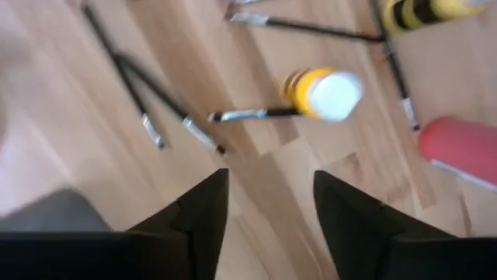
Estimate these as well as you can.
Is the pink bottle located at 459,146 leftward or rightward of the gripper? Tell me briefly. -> I'd say right.
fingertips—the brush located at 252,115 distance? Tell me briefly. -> The fingertips are 138 mm from the brush located at 252,115.
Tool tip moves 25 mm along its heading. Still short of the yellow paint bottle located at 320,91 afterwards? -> Yep.
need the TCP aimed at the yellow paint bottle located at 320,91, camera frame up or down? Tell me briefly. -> The answer is up.
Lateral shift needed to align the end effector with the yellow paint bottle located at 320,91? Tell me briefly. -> 30 mm right.
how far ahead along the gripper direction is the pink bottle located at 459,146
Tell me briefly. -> 100 mm from the fingertips.
